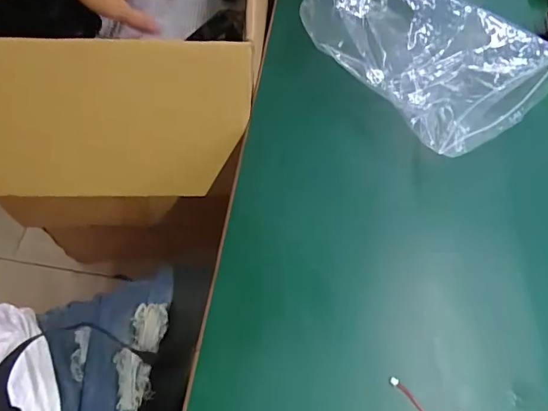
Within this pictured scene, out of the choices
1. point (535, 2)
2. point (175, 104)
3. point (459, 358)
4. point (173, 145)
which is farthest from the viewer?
point (535, 2)

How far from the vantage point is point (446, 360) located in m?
0.35

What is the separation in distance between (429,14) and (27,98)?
0.38 meters

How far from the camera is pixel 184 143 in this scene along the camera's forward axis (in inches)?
17.16

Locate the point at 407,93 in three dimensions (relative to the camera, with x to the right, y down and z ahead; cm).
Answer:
(13.7, -11.7, 47.0)

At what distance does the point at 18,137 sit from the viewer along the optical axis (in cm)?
42.8

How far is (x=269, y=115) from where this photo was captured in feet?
1.71

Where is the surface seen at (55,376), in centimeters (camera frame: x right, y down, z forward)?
(-20.3, 15.7, 43.5)

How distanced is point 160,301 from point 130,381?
7.7 centimetres

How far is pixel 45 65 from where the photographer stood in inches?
14.83

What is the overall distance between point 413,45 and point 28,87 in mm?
352

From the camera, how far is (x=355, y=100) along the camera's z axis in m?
0.46

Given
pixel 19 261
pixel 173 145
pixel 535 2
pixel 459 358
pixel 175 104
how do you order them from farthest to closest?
1. pixel 19 261
2. pixel 535 2
3. pixel 173 145
4. pixel 175 104
5. pixel 459 358

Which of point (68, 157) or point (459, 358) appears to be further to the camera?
point (68, 157)

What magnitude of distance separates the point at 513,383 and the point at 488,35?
323mm

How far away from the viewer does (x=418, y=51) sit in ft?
1.43

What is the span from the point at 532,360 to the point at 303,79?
32.3 cm

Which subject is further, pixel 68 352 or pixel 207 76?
pixel 68 352

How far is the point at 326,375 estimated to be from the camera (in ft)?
1.15

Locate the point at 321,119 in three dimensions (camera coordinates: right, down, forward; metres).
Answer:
(0.050, -0.093, 0.490)

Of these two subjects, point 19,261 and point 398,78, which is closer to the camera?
point 398,78

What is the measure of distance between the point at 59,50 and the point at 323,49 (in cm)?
25.3

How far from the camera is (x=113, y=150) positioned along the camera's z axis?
1.428 feet
